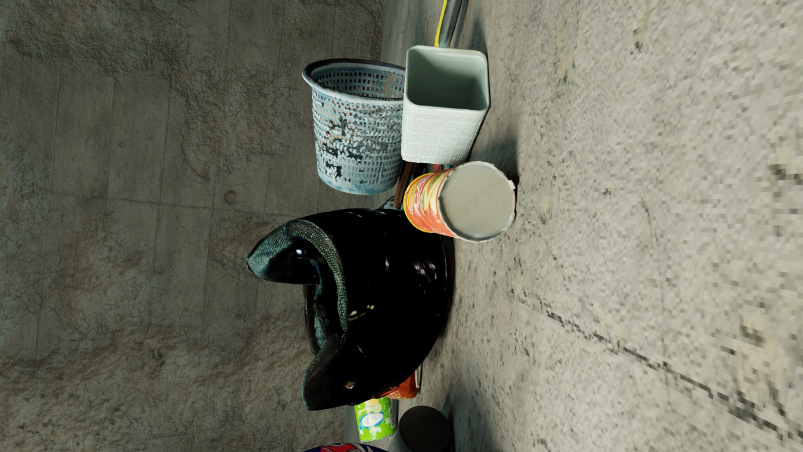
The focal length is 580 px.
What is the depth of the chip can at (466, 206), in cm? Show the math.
Edge pixels: (403, 202), (516, 203)
True size across the view ≈ 11.5 cm
Size in pixels = √((516 − 403)² + (203 − 202)²) = 113 px
Distance from the camera = focal length × true size ÷ size in pixels = 580 × 11.5 ÷ 113 = 59.0 cm
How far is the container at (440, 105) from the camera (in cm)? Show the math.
Edge pixels: (445, 48), (445, 164)
True size across the view ≈ 13.5 cm
Size in pixels = 164 − 48 = 116 px
Distance from the camera = focal length × true size ÷ size in pixels = 580 × 13.5 ÷ 116 = 67.5 cm
